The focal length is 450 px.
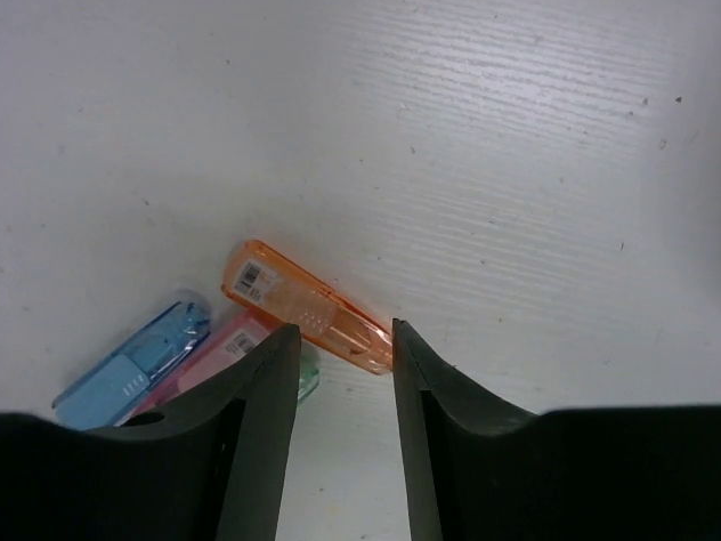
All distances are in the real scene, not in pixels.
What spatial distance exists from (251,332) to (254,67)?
4.26 inches

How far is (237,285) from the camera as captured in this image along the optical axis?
0.623ft

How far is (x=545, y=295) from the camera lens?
7.88 inches

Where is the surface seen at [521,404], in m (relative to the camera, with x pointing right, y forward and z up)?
(0.077, 0.213, -0.064)

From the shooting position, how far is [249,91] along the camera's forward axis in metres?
0.181

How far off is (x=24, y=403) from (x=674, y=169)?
314 millimetres

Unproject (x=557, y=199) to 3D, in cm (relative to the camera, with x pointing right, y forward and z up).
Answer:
(8.3, 19.0, 3.0)

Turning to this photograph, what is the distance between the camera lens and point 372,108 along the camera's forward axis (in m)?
0.182

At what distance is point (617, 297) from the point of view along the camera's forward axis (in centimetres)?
20.0

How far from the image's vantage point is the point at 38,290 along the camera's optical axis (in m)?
0.201

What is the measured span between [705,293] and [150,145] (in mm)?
251

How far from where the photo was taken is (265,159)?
187 millimetres

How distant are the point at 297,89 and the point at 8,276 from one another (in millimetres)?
154

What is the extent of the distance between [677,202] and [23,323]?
0.969ft

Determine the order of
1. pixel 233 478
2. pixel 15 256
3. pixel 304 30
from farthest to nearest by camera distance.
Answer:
1. pixel 15 256
2. pixel 304 30
3. pixel 233 478

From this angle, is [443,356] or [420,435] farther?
[443,356]

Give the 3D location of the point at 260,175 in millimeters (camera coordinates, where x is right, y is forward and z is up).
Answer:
(-42, 189, 40)

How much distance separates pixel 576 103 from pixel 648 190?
49mm

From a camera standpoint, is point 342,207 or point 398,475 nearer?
point 342,207

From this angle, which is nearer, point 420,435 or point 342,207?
point 420,435

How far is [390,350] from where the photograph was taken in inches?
7.74

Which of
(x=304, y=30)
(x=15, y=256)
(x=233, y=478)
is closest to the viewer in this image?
(x=233, y=478)

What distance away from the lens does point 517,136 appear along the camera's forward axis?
0.604 ft
